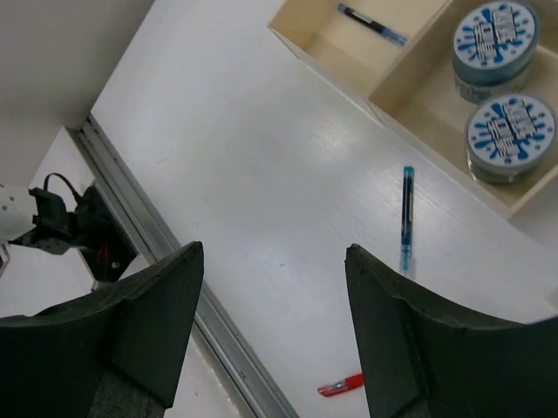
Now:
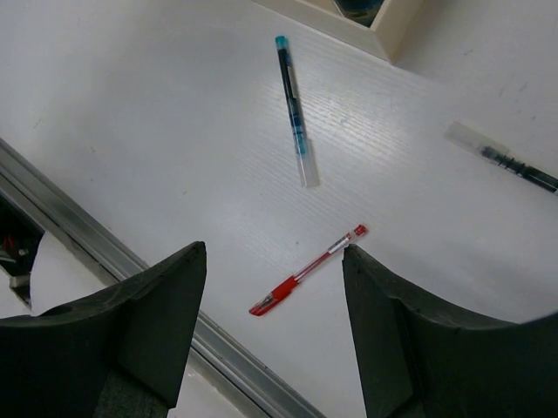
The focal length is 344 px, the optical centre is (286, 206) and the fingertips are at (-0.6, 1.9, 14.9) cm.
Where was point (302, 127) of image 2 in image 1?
[410, 246]
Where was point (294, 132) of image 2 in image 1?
[402, 249]
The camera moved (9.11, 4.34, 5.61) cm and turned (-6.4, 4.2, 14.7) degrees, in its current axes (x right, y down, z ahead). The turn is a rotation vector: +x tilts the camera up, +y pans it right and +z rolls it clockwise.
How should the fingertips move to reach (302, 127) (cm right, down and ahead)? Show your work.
Same point in image 1: (410, 246)
Lens distortion: small
Corrected for the turn = (410, 246) rotated by (6.4, -4.2, -14.7) degrees = (383, 179)
Parallax in x = 383 - 302 = 81 px
Pixels from centre = 383 - 286 = 97 px
Depth = (focal length · move right - pixels from centre · move ahead) / parallax = (344 · 9.11 - 97 · 5.61) / 81 = (3133.84 - 544.17) / 81 = 2589.67 / 81 = 32.0 cm
Right of the camera = (x - centre x) · depth / focal length = (302 - 286) · 32.0 / 344 = 1.5 cm
Down from the camera = (y - centre y) · depth / focal length = (127 - 206) · 32.0 / 344 = -7.3 cm
Offset = (right, down, depth) - fingertips = (1.5, -7.3, 32.0) - (-0.6, 1.9, 14.9) = (2.1, -9.2, 17.1) cm
Between the fingers? no
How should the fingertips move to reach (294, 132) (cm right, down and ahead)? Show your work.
Same point in image 1: (402, 249)
Lens distortion: small
Corrected for the turn = (402, 249) rotated by (6.4, -4.2, -14.7) degrees = (377, 183)
Parallax in x = 377 - 294 = 83 px
Pixels from centre = 377 - 286 = 91 px
Depth = (focal length · move right - pixels from centre · move ahead) / parallax = (344 · 9.11 - 91 · 5.61) / 83 = (3133.84 - 510.51) / 83 = 2623.33 / 83 = 31.6 cm
Right of the camera = (x - centre x) · depth / focal length = (294 - 286) · 31.6 / 344 = 0.7 cm
Down from the camera = (y - centre y) · depth / focal length = (132 - 206) · 31.6 / 344 = -6.8 cm
Offset = (right, down, depth) - fingertips = (0.7, -6.8, 31.6) - (-0.6, 1.9, 14.9) = (1.3, -8.7, 16.7) cm
Between the fingers? no
